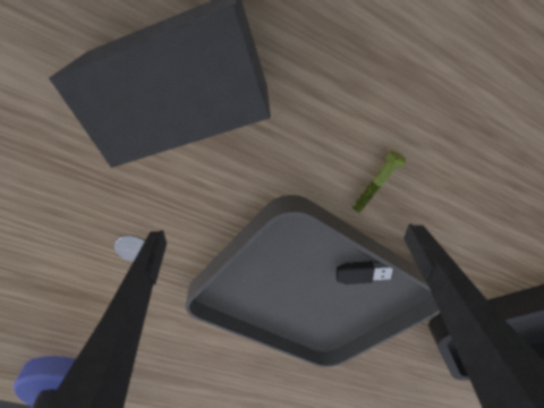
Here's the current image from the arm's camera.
**Question:** Distance from camera: which is greater, the bolt at [379, 179] or the tray at [304, 288]?
**Answer:** tray

**Question:** Could you estimate how far the plug at [362, 272] is from the camera, in cm?
**Answer:** 22.0

**Question:** How much further from the lens than the box at [168, 84] is the coin at [128, 246], in cm?
**Answer:** 9.6

**Question:** Depth to the spot at [390, 132], please. (Unit: cm)
**Answer:** 17.0

**Question:** what depth is the spot at [42, 356] at
(Unit: cm)
**Answer:** 29.4

**Question:** Does the spot at [62, 269] appear closer to the camera than the spot at [176, 348] in this picture?
**Answer:** yes

**Question:** depth from camera for the spot at [69, 337]
(Unit: cm)
**Answer:** 27.5

**Question:** Let me know the depth of the spot at [115, 275]. (Unit: cm)
**Answer:** 22.8

